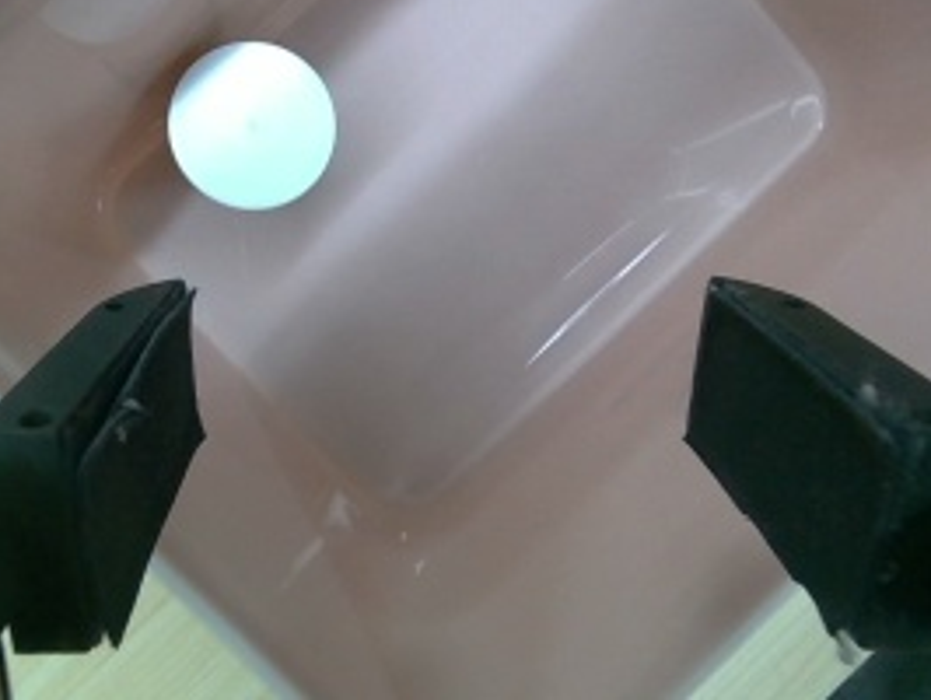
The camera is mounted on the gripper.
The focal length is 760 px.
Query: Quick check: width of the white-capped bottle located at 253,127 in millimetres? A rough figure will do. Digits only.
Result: 40
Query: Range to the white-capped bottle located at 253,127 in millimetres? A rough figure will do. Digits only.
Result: 180
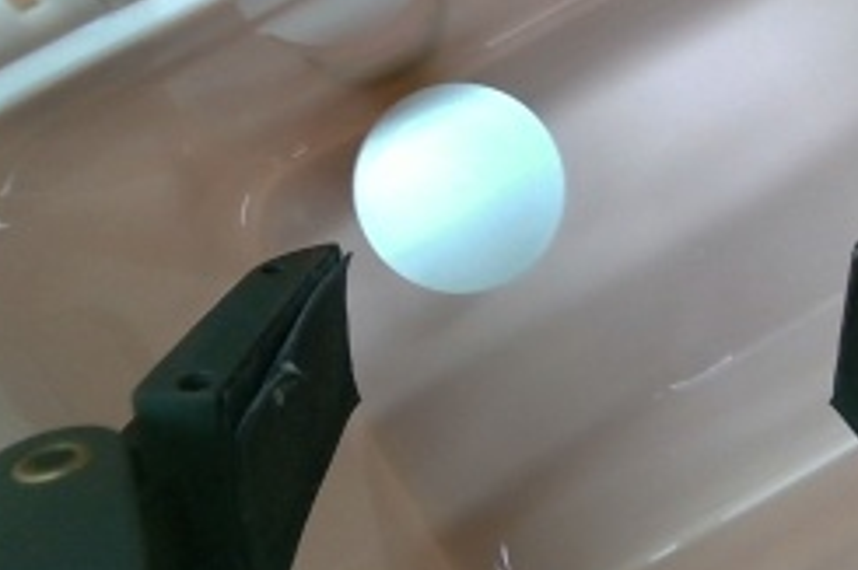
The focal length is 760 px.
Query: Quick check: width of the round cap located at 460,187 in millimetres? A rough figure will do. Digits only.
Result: 40
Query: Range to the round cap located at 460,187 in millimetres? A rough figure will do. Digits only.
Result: 142
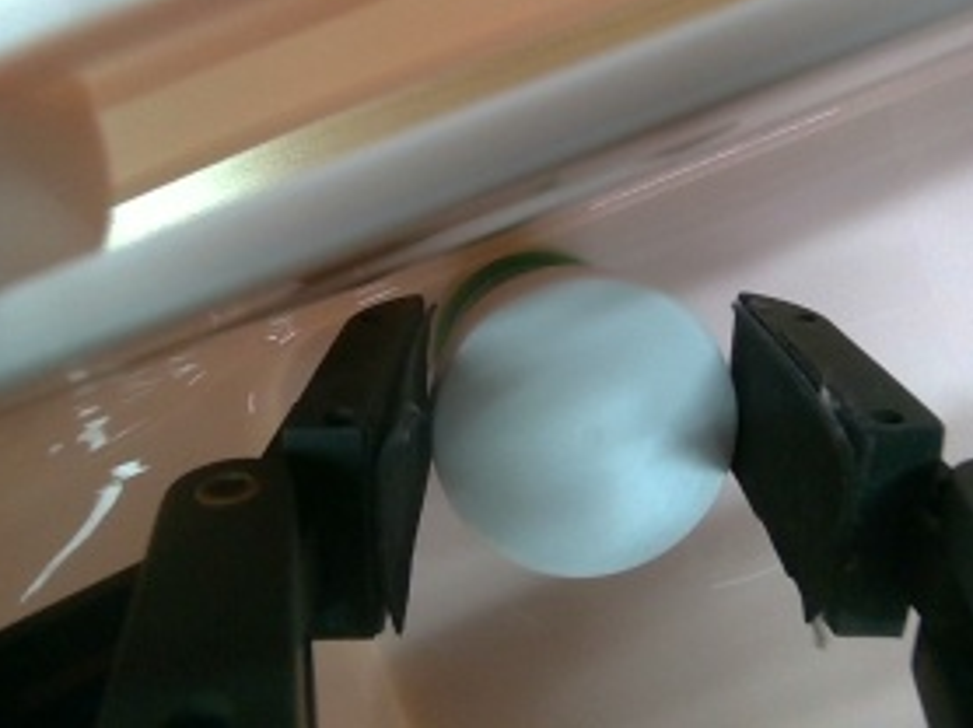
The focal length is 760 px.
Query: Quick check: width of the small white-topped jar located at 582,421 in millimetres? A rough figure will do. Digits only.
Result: 37
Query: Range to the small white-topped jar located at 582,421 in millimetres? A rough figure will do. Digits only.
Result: 93
